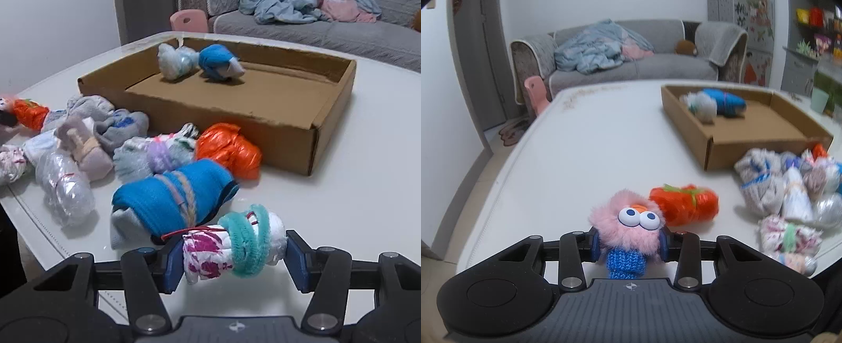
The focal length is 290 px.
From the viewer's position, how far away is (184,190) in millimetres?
181

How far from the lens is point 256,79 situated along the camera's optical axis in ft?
1.36

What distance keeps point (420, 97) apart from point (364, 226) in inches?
12.61

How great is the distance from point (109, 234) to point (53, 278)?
0.454ft

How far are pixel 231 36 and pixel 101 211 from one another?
600 mm

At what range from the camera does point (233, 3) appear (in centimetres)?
149.5

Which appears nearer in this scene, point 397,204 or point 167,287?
point 167,287

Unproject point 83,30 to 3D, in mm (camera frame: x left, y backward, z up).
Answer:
(723, -1366, 770)

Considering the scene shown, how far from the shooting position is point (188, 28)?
1.30 m

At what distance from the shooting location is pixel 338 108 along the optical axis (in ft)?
0.90

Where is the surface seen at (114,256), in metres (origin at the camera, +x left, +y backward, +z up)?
(0.070, -0.194, -0.061)

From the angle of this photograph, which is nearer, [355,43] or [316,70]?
[316,70]

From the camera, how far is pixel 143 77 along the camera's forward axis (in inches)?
18.01

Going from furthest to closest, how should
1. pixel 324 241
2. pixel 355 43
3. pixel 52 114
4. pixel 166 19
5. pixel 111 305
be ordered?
pixel 166 19, pixel 355 43, pixel 52 114, pixel 324 241, pixel 111 305

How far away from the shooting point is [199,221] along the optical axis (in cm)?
18.8

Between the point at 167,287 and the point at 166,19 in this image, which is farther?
the point at 166,19

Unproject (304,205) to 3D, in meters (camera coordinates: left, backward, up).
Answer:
(-0.073, -0.217, -0.027)

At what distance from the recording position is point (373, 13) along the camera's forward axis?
1273 millimetres

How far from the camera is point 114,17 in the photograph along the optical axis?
4.892 feet

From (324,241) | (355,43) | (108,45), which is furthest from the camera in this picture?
(108,45)

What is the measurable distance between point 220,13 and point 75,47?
83.6 centimetres

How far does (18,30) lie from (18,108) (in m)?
1.12

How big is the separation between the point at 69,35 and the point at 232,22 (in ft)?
2.89
